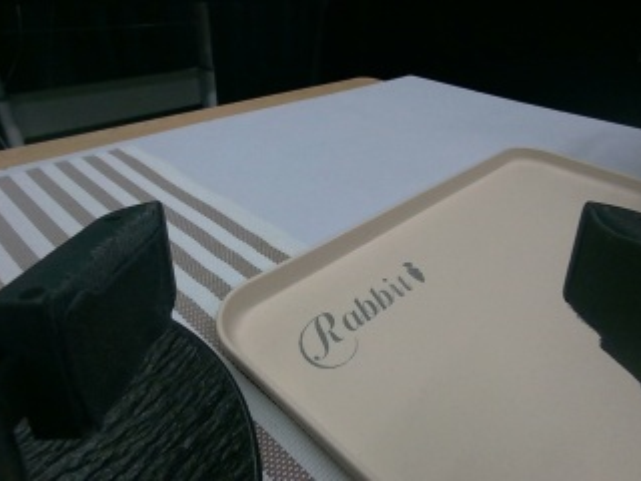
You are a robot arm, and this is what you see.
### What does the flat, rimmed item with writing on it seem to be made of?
Smooth plastic

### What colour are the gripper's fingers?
The gripper's fingers are black.

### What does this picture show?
A gripper's two dark fingers are above a table holding a beige tray with lettering on it, a round black textured item and a striped cloth or mat.

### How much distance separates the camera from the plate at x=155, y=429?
16.4 cm

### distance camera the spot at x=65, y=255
7.0 cm

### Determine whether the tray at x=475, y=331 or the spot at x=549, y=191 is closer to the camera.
the tray at x=475, y=331

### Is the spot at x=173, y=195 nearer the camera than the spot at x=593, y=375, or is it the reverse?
the spot at x=593, y=375

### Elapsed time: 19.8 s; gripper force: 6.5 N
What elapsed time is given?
19.8 s

